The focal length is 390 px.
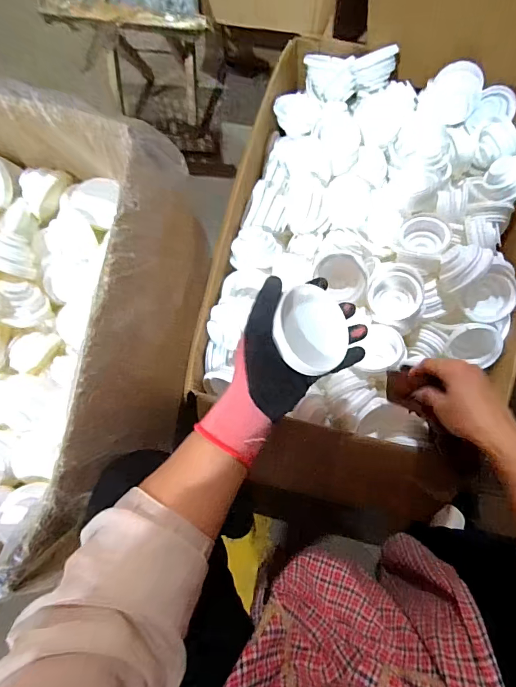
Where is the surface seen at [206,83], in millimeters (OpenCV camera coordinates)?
(-131, -689, 1147)

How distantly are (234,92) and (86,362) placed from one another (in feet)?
3.173

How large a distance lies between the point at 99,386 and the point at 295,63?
26.20 inches

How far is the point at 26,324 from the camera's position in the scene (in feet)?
2.213

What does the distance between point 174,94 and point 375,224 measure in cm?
84.4

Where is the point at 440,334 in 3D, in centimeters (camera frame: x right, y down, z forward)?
(28.8, -1.1, 59.5)

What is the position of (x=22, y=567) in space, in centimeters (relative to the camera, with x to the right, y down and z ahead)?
(-24.8, 24.0, 42.0)

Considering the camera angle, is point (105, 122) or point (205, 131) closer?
point (105, 122)

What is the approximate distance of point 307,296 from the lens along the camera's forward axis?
0.402 meters

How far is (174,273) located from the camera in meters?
0.609

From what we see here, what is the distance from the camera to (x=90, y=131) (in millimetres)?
607

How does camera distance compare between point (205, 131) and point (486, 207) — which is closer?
point (486, 207)

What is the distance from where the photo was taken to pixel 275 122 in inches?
29.39

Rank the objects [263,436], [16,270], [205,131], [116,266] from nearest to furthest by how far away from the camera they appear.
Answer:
[263,436]
[116,266]
[16,270]
[205,131]

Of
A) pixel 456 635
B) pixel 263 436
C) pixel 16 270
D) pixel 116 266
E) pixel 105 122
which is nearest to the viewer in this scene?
pixel 263 436

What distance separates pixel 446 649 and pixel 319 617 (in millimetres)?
149

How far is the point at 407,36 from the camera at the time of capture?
82.2 cm

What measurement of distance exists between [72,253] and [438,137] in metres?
0.631

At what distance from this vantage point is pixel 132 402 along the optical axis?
53.5cm

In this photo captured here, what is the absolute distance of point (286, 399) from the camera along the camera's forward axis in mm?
374

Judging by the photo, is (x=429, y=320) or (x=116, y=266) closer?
(x=116, y=266)

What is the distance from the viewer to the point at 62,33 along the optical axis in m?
0.879

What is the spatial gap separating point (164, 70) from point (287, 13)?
0.403 metres
